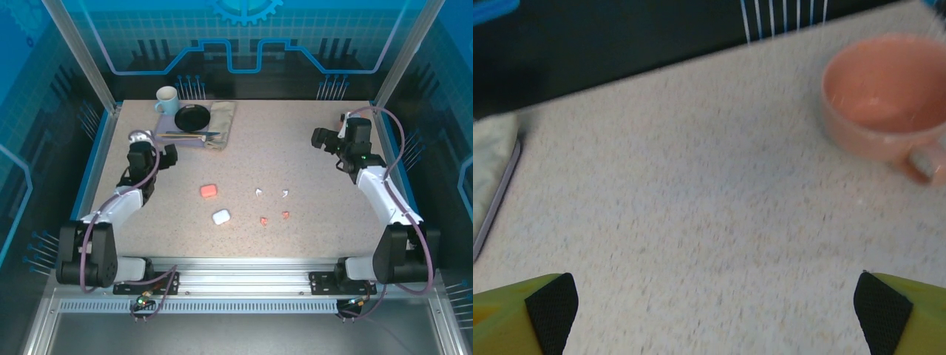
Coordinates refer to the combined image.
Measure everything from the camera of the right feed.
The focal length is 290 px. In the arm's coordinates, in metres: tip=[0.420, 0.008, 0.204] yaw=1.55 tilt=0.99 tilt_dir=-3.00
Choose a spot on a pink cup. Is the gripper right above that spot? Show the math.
Pink cup: pixel (880, 103)
Spot straight below the gripper: (766, 323)
Error right in the picture ≈ 0.140 m
Error up in the picture ≈ 0.202 m
Picture right, in the arm's axes = (cos(yaw), sin(yaw)) = (cos(1.55), sin(1.55)) = (0.021, 1.000)
Picture up, in the arm's axes = (-sin(yaw), cos(yaw)) = (-1.000, 0.021)
Move = error right * picture right + error up * picture up = 0.140 * (0.021, 1.000) + 0.202 * (-1.000, 0.021) = (-0.199, 0.144) m
New position = tip + move = (0.420, 0.008) + (-0.199, 0.144) = (0.221, 0.152) m
Length of the move = sqrt((-0.199)^2 + 0.144^2) = 0.246 m
Lined up (within 0.02 m)? 0.246 >= 0.02, so no
